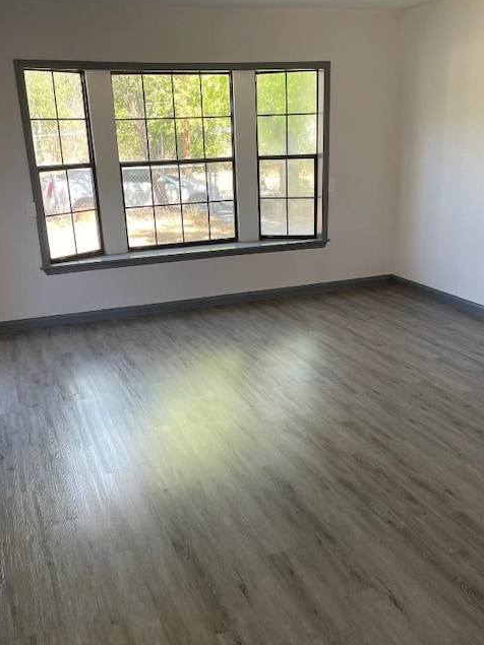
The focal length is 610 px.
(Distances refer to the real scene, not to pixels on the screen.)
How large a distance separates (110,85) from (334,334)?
9.39 feet

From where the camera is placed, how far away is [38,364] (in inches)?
182

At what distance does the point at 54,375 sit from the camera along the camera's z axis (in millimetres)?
4391

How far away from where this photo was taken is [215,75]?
18.4 ft

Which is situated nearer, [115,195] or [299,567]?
[299,567]

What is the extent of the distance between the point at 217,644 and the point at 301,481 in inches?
41.0

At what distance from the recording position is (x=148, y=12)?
201 inches

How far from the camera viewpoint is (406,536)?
2.53 m

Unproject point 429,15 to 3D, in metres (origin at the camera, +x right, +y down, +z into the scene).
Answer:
(1.70, -2.78, 5.53)

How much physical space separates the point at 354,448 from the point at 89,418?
62.9 inches

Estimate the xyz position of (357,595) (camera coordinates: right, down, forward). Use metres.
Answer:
(0.43, 1.01, 2.22)

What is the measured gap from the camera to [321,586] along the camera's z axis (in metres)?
2.27

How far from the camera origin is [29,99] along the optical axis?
5.02m

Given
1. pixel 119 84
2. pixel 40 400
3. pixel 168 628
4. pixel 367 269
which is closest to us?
pixel 168 628

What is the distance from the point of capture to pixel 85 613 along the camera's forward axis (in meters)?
2.18

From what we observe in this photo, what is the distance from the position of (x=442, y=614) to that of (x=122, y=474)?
5.38 feet

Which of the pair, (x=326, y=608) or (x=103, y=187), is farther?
(x=103, y=187)

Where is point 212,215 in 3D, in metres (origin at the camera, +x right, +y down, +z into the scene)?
(-0.29, -1.05, 5.97)

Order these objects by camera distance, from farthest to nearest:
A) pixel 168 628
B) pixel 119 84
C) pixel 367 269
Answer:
1. pixel 367 269
2. pixel 119 84
3. pixel 168 628

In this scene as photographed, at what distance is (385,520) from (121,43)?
14.3 ft

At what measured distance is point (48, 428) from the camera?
11.9 feet

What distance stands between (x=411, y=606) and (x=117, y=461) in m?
1.66

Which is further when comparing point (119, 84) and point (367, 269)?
point (367, 269)
